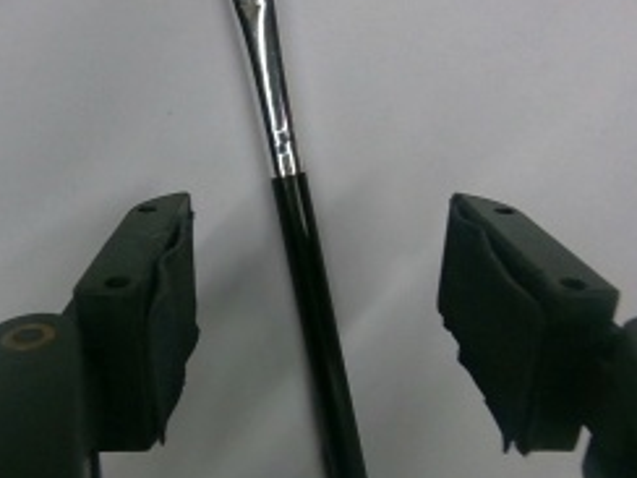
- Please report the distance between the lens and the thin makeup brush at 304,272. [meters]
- The estimated depth of the thin makeup brush at 304,272 from the camera is 0.122 m.
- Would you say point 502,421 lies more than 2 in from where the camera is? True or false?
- true
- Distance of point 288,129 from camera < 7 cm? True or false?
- false
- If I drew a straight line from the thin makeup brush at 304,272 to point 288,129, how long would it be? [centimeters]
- The thin makeup brush at 304,272 and point 288,129 are 3.1 cm apart.
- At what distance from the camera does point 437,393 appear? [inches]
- Along the camera's viewing axis, point 437,393 is 5.2 in out.
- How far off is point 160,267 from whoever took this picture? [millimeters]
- Measured from the camera, point 160,267 is 81 mm away.
